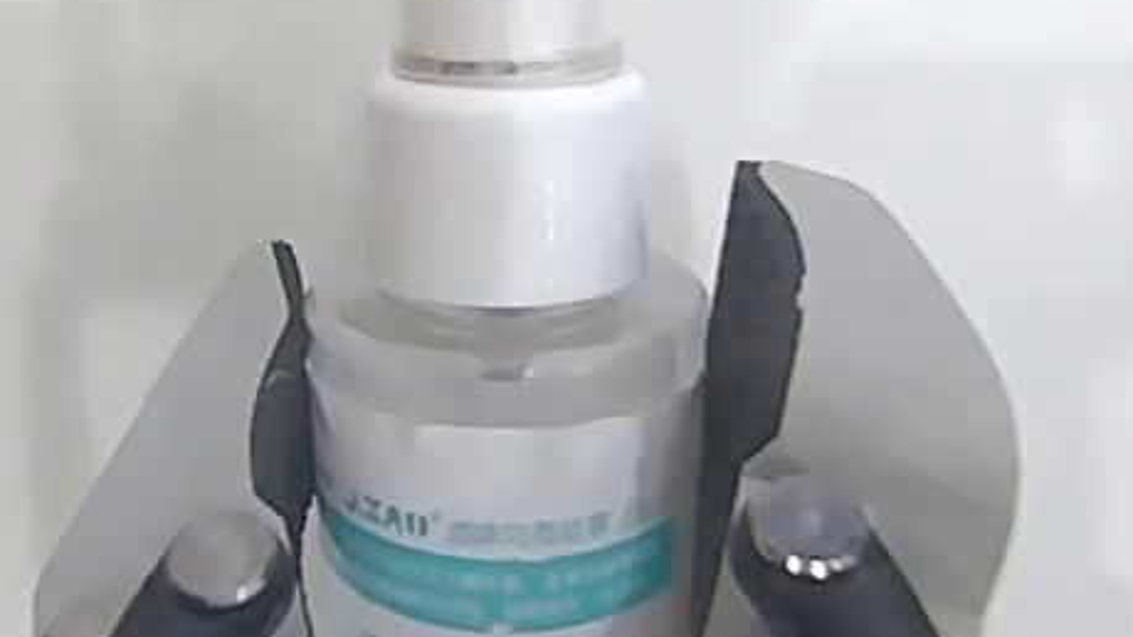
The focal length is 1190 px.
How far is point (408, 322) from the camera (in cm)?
10.8
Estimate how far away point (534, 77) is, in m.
0.101
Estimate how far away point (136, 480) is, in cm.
9.9
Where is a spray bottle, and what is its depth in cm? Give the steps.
Pixel: (502, 376)
Edges: (315, 394), (693, 401)
Size in the image = sqrt((693 - 315)^2 + (401 - 394)^2) = 378 px
Physical size: about 3.4 cm
Depth = focal length * physical size / size in the image = 1190 * 3.4 / 378 = 10.7 cm
